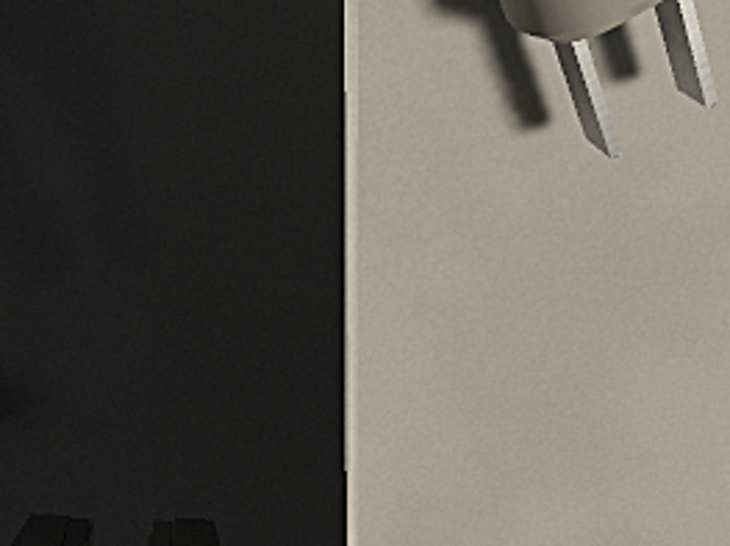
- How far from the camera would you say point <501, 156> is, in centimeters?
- ~13.4 cm
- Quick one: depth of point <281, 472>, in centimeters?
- ~14.1 cm
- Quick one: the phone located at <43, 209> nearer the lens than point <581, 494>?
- yep
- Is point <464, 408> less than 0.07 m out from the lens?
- nope
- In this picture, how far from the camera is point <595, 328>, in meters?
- ~0.155 m
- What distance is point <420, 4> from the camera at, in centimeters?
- ~12.0 cm
